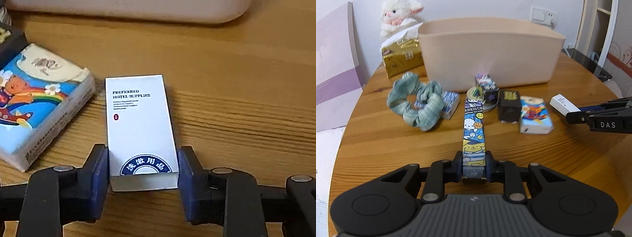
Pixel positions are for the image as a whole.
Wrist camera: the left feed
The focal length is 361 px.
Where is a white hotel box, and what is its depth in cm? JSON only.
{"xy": [139, 125], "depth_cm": 15.6}
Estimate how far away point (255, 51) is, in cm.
23.6
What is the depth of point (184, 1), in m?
0.23
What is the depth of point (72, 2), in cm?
24.7
